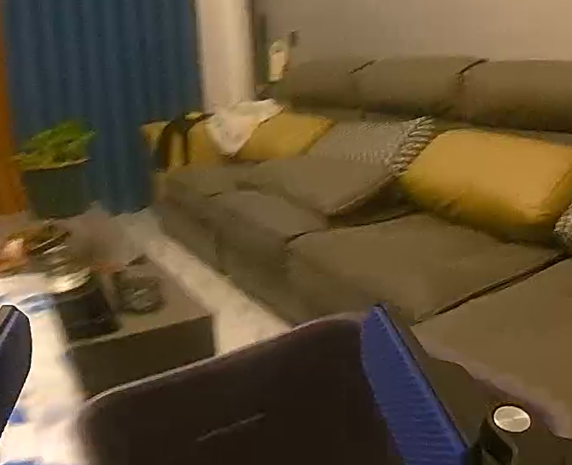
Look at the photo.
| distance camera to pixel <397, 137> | 199.0 cm |
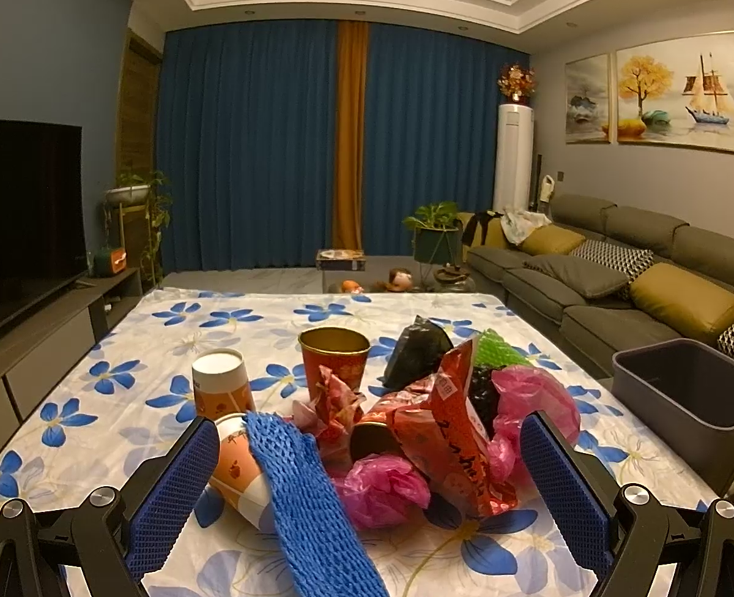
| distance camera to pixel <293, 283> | 304.0 cm |
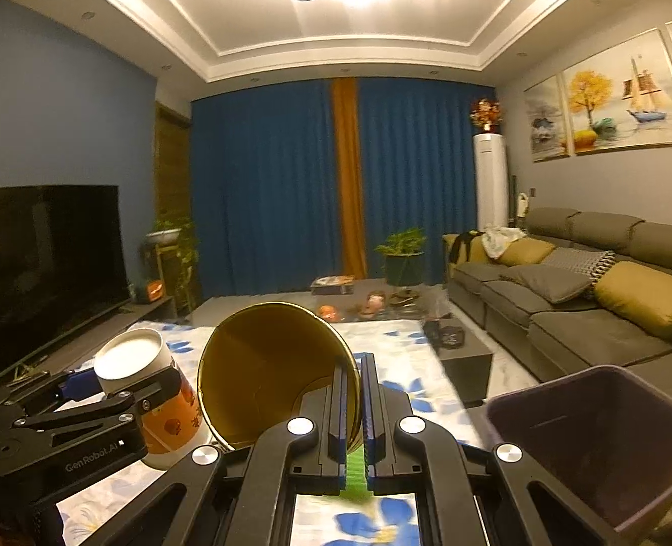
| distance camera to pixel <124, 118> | 191.6 cm |
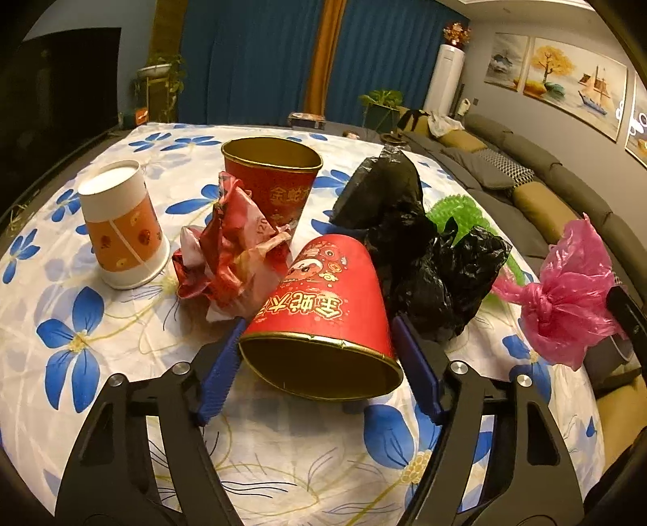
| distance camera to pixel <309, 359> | 13.7 cm |
